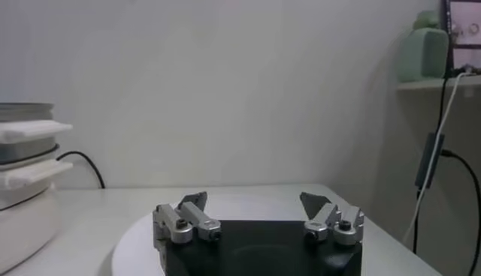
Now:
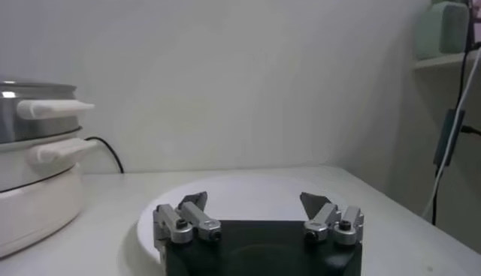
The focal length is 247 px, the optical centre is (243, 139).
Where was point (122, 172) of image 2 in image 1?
[103, 188]
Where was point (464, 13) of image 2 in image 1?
[443, 40]
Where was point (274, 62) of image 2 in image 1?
[262, 80]
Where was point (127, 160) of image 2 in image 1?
[108, 175]
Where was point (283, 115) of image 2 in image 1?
[270, 133]
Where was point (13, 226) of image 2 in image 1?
out of view
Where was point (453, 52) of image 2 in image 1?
[434, 76]
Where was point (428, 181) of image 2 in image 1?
[410, 199]
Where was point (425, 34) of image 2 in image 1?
[407, 57]
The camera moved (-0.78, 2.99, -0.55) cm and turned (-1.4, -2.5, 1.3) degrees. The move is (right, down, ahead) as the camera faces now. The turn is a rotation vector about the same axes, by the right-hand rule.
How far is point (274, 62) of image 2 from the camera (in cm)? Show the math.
Same point in image 1: (262, 80)
Lens distortion: small
With the camera's turn undone = (262, 80) rotated by (1.4, 2.5, -1.3) degrees = (272, 73)
Shift in y = 73 - 62 = 11 px
Pixels from centre = 73 - 139 = -66 px
Depth = (focal length · move down - pixels from centre · move ahead) / shift = (247 · 2.99 - (-66) · (-0.55)) / 11 = (738.53 - 36.3) / 11 = 702.23 / 11 = 63.8 cm
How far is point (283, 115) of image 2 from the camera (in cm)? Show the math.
Same point in image 1: (270, 133)
Lens distortion: small
With the camera's turn undone = (270, 133) rotated by (1.4, 2.5, -1.3) degrees = (281, 126)
Shift in y = 126 - 115 = 11 px
Pixels from centre = 126 - 139 = -13 px
Depth = (focal length · move down - pixels from centre · move ahead) / shift = (247 · 2.99 - (-13) · (-0.55)) / 11 = (738.53 - 7.15) / 11 = 731.38 / 11 = 66.5 cm
